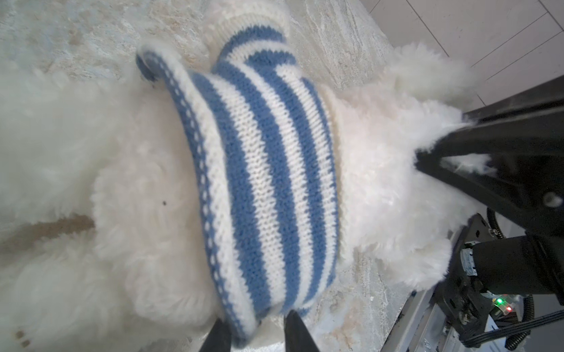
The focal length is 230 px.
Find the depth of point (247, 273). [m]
0.065
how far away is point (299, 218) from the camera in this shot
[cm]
7.8
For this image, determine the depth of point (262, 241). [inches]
2.7
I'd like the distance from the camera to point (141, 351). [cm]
12.9
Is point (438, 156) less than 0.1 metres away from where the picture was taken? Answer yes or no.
no
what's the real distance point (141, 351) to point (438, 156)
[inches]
8.2
